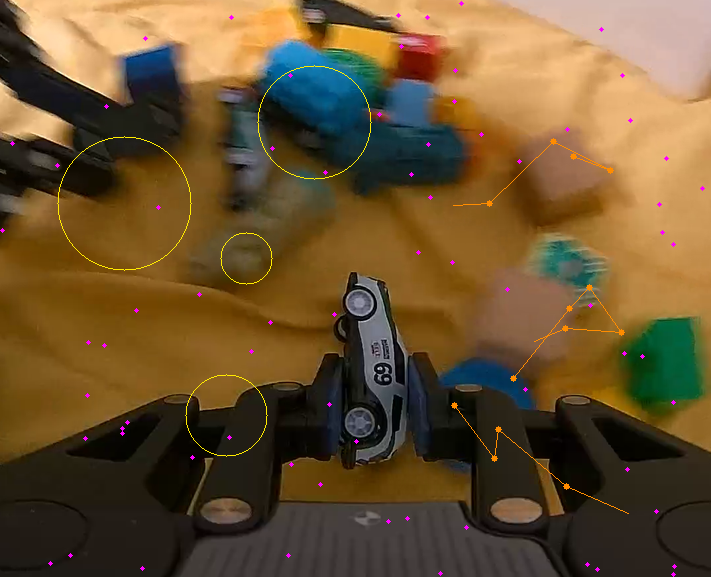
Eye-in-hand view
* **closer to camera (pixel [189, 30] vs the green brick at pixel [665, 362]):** The green brick at pixel [665, 362].
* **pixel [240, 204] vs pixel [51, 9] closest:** Pixel [240, 204].
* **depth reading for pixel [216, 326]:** 7 in.
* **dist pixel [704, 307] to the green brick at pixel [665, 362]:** 2 in.
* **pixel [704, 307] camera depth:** 7 in.
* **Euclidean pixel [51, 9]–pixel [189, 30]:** 5 in.
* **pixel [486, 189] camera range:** 8 in.
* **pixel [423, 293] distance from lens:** 7 in.
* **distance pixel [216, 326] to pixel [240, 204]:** 2 in.
